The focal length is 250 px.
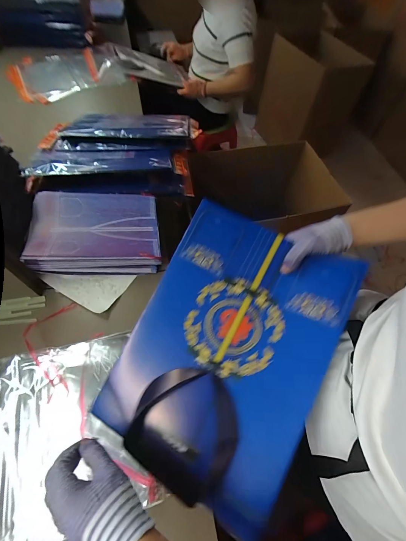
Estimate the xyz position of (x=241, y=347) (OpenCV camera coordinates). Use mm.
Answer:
(59, 117, 375)

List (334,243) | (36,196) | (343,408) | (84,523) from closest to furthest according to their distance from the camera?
(84,523), (343,408), (334,243), (36,196)

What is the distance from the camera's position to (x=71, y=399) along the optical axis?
490 millimetres

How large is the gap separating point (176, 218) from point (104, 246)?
243 millimetres

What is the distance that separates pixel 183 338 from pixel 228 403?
0.12m

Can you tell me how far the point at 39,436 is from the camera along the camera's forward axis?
0.45 metres

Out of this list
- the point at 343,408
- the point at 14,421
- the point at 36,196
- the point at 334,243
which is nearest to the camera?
the point at 343,408

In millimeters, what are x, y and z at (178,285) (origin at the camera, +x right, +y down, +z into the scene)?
(-39, 25, 406)

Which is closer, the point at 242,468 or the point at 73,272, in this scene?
the point at 242,468

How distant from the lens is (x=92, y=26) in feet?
5.31

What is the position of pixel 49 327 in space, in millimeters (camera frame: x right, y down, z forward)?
(-335, 124, 553)

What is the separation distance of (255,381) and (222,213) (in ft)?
0.85

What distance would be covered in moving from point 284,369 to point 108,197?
61.2 cm

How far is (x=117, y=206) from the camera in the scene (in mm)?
687

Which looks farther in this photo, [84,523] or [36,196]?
[36,196]

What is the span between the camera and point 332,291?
1.169ft

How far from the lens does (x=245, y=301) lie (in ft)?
1.30

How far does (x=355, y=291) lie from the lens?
34.6 cm

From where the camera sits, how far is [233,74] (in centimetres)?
125.8

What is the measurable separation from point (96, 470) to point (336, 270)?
0.40 metres

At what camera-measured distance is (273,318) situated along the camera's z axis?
37.9cm

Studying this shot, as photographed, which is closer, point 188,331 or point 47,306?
point 188,331

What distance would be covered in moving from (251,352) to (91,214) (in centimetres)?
54.0
